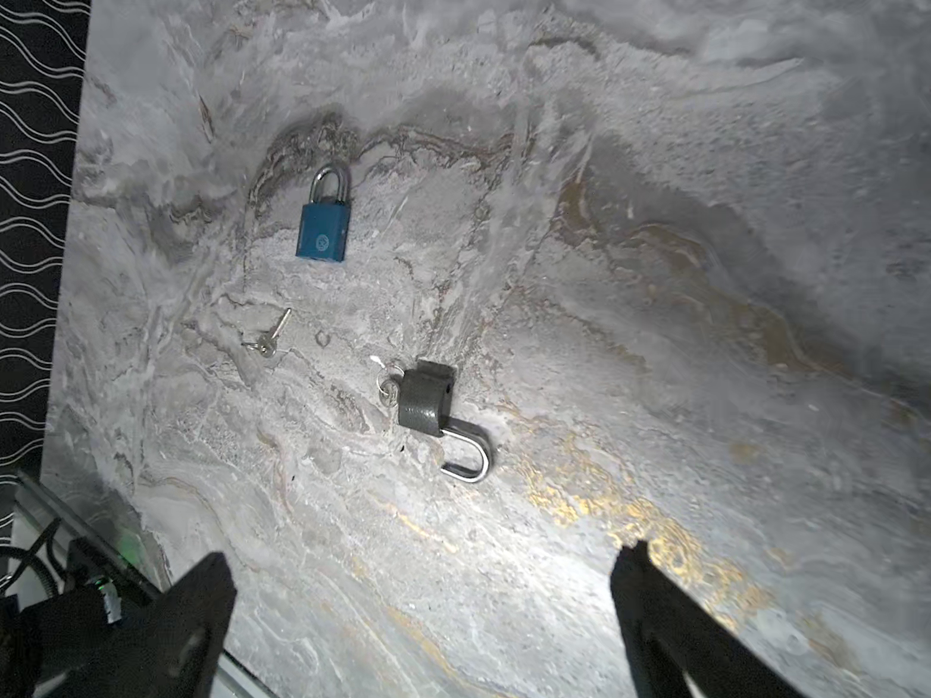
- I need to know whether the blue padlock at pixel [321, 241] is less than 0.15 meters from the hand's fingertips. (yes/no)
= no
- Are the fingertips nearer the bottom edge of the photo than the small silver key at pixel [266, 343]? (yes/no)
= yes
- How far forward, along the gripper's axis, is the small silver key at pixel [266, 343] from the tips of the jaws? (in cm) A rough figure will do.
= 22
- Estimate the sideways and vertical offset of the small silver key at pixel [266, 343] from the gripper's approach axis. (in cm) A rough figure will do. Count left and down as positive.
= +12, +5
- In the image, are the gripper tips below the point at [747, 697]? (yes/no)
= no
